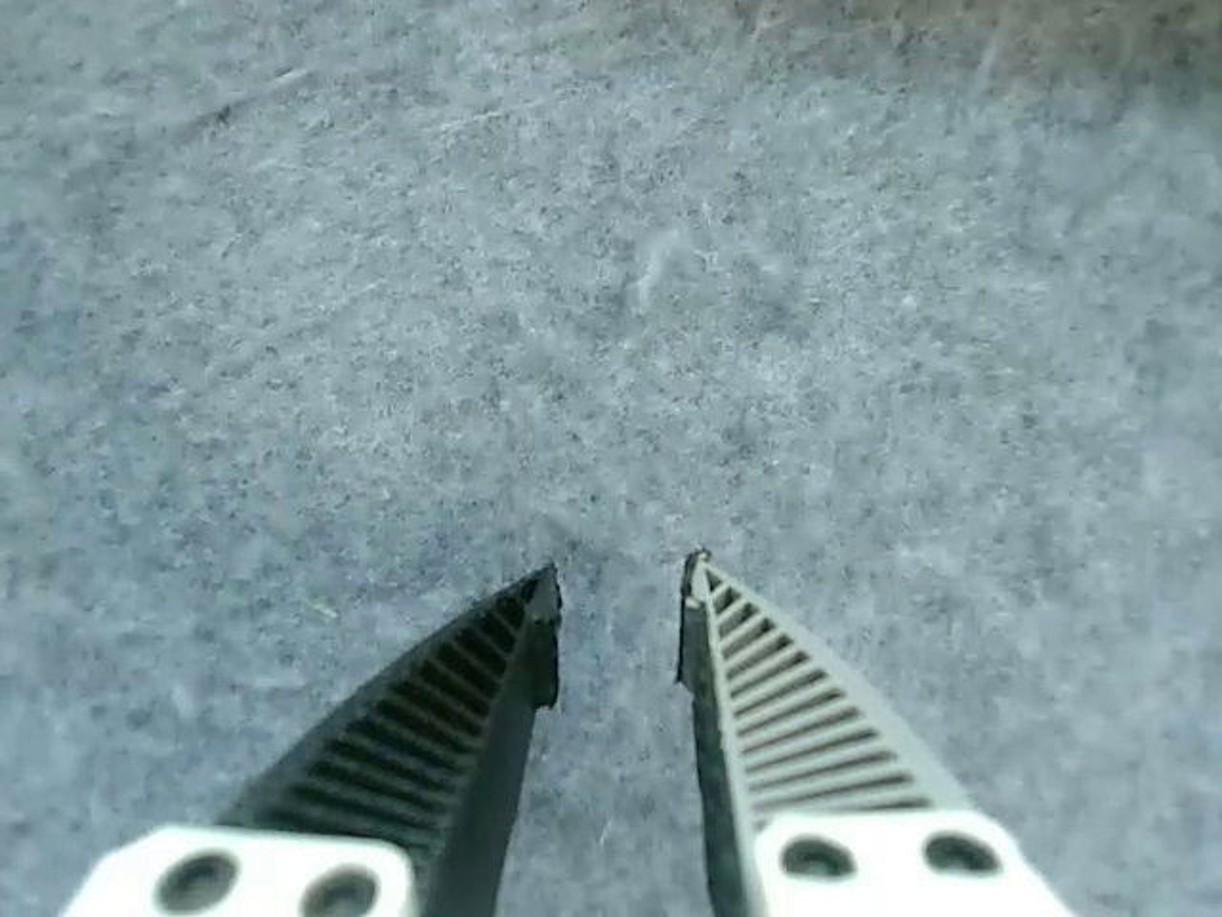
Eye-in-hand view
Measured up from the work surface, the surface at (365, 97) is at 0.0 centimeters.
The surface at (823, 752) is 4.5 centimeters above the work surface.
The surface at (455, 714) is 3.9 centimeters above the work surface.
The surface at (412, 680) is 3.6 centimeters above the work surface.
